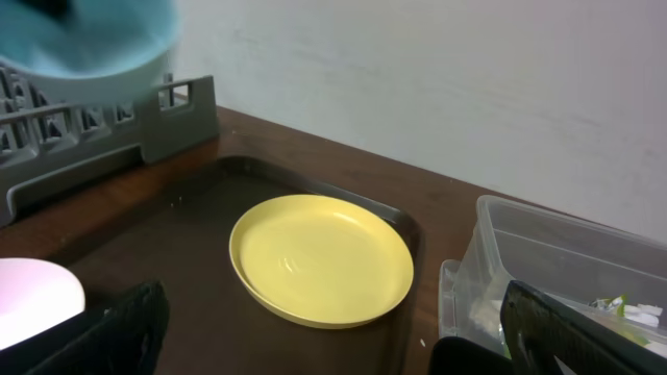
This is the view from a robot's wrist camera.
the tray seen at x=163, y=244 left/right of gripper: Left
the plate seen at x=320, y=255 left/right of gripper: Left
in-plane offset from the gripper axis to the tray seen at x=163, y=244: 166 mm left; 119 mm down
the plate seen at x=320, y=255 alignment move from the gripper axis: 12 mm left; 144 mm down
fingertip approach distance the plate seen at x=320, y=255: 222 mm
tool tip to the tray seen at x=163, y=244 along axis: 205 mm
